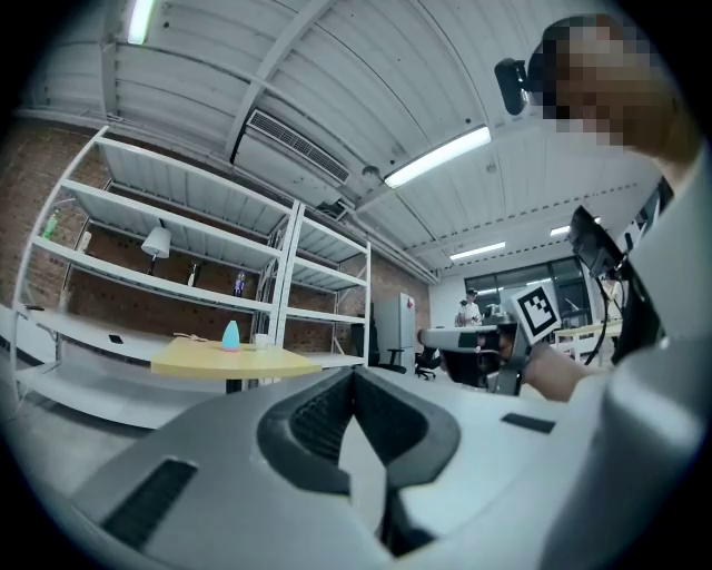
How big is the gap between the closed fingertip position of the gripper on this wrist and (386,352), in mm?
2561

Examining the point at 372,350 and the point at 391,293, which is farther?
the point at 391,293

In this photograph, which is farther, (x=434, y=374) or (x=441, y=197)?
(x=434, y=374)

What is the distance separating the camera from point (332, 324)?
2244mm

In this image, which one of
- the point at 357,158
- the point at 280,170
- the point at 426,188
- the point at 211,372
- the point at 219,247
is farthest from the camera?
the point at 426,188

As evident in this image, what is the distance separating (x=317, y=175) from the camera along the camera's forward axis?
5.825ft

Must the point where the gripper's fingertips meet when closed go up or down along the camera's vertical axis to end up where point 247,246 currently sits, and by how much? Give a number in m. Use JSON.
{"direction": "up", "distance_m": 0.322}

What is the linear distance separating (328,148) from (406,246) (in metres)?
2.731

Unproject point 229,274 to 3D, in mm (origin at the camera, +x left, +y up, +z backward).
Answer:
(1252, 101, -1450)

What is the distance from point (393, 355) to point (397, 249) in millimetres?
1945

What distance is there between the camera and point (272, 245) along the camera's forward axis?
175.6cm

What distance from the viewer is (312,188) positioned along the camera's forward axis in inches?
74.71

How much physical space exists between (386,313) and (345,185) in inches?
80.24

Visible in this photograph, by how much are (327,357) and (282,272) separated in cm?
96.5

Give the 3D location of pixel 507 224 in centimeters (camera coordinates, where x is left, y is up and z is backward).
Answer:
(-287.8, 113.8, -242.6)

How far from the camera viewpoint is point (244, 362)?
50.3 cm

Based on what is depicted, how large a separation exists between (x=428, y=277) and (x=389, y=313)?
8.920 ft

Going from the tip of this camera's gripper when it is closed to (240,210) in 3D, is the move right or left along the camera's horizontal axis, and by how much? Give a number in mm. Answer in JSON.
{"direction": "left", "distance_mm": 1062}

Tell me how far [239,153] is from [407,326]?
3193 mm

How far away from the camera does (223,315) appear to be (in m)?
1.335

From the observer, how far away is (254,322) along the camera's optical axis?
1.471m

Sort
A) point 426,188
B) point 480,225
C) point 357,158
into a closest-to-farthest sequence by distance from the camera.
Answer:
point 357,158 → point 426,188 → point 480,225

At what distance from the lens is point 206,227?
0.851 m

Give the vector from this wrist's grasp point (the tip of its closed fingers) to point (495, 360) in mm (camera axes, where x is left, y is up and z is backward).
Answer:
(-180, -48, -66)

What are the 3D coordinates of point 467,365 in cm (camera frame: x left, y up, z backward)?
(-16.9, -12.2, -21.1)

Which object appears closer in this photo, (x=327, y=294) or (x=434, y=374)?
(x=327, y=294)

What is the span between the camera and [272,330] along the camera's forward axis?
3.556 feet
